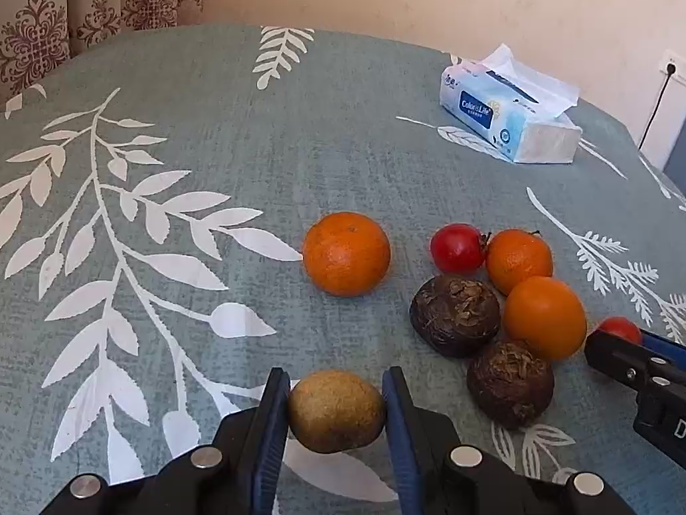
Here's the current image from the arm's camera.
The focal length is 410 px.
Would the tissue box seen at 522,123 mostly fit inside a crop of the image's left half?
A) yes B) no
B
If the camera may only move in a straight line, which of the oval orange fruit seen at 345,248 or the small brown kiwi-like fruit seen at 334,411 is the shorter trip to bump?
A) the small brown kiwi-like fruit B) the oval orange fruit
A
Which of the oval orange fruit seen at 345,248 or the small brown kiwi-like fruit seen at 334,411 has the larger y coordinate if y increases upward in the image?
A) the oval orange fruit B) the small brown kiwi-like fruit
A
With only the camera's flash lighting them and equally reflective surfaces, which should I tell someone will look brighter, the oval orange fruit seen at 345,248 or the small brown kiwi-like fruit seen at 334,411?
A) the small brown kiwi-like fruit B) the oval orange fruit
A
